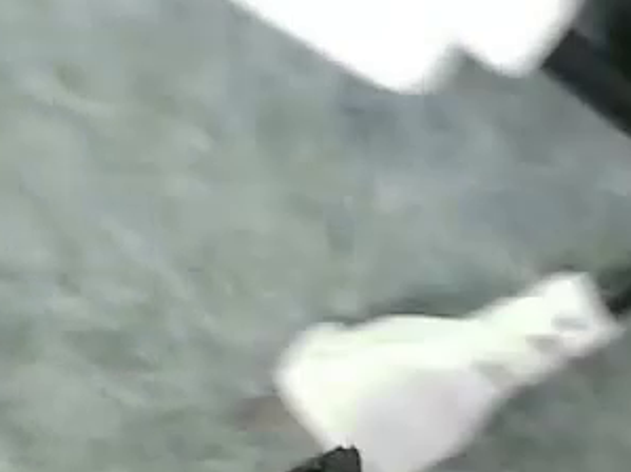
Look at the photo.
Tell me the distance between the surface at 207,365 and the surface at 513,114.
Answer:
5.4 cm
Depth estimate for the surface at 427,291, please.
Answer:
12.8 cm
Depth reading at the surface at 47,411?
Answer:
13.9 cm
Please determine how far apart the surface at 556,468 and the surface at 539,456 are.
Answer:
0.3 cm
